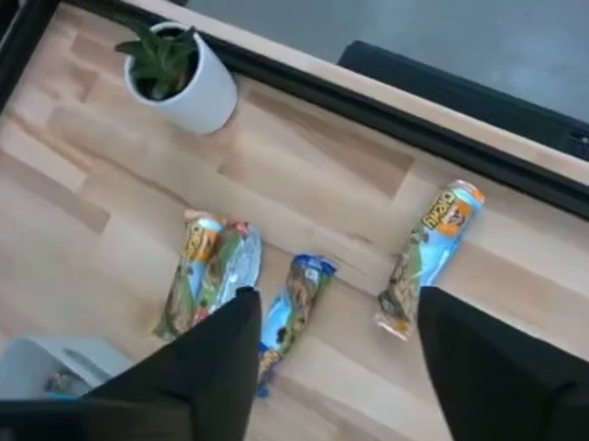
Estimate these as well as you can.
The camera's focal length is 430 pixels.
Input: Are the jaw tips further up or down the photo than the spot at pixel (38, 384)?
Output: up
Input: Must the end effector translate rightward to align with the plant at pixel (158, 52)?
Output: no
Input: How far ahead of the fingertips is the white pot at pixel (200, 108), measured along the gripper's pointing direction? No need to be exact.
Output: 30cm
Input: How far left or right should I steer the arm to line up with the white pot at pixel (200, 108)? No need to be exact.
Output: left by 11cm
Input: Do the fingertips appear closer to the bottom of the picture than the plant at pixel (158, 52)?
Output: yes
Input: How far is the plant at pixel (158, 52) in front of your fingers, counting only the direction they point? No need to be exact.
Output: 29cm
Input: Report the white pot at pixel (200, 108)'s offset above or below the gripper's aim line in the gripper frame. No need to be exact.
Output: up by 3cm
